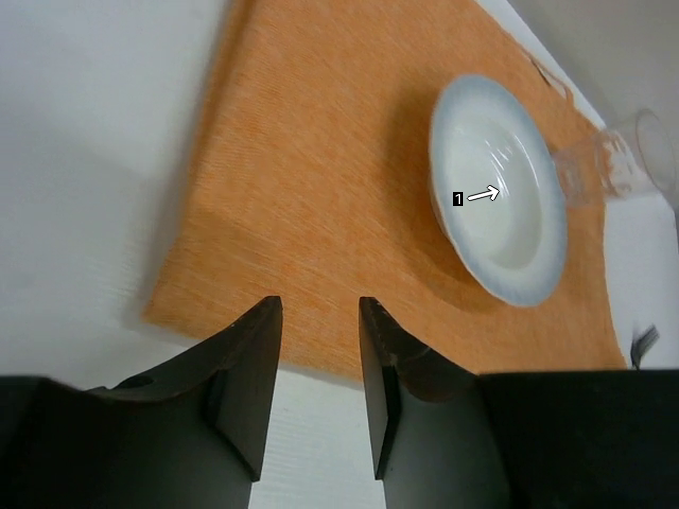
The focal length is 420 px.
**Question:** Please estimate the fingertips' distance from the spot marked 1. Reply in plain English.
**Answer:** roughly 25.6 centimetres

